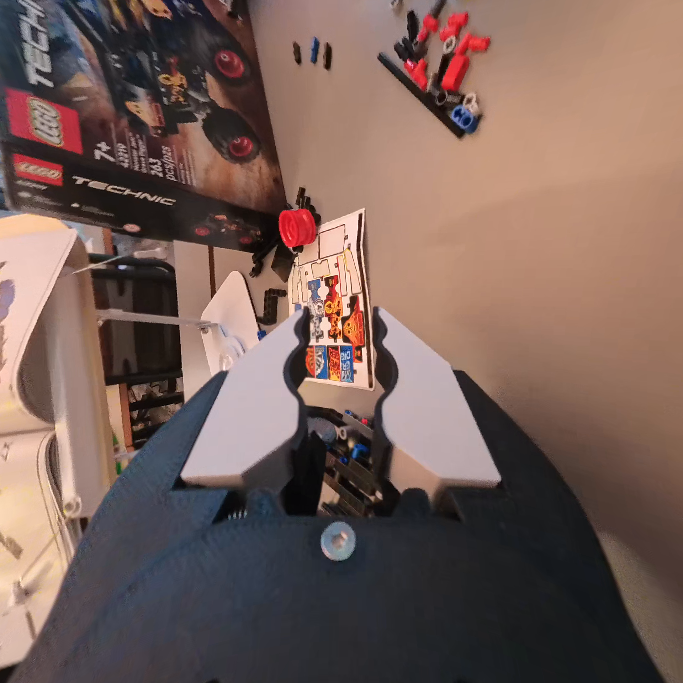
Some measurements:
Straight-line distance, point (350, 61) to point (203, 45)? (in centimeters) Number only.

14.3

Is point (303, 201) nearer the camera than point (201, 433), or is it the reverse?

point (201, 433)

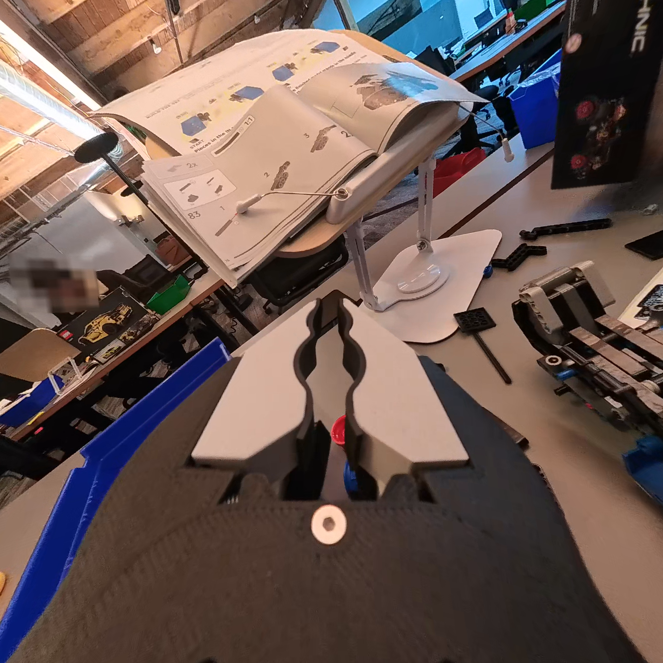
Straight-line distance, point (229, 234) to point (515, 447)? (in centimeters) Number only.

24.5

Is point (56, 54) nearer the camera than point (515, 447), or is it the reverse?

point (515, 447)

